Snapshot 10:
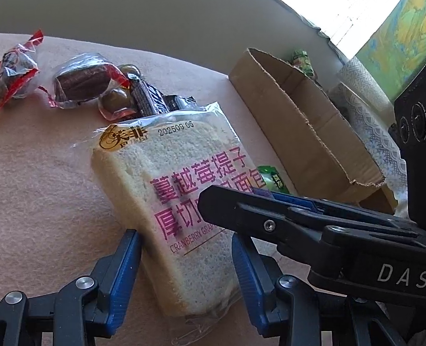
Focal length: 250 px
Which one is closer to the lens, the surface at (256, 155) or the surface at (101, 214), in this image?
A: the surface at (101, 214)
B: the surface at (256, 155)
A
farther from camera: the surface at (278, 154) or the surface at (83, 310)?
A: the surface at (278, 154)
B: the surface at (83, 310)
A
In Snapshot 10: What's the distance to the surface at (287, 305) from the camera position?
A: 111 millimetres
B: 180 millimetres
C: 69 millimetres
C
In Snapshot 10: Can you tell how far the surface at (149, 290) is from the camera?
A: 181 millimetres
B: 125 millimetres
B
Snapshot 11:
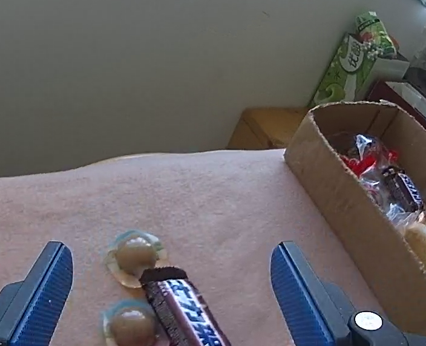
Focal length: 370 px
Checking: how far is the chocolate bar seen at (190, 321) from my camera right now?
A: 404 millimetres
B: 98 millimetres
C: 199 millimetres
C
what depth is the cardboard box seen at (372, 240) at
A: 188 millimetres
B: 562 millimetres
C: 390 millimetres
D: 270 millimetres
D
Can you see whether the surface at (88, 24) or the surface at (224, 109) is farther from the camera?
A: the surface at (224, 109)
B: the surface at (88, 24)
A
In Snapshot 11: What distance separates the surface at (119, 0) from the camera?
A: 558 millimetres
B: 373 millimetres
A
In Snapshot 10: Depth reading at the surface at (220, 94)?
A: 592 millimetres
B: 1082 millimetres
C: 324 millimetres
C
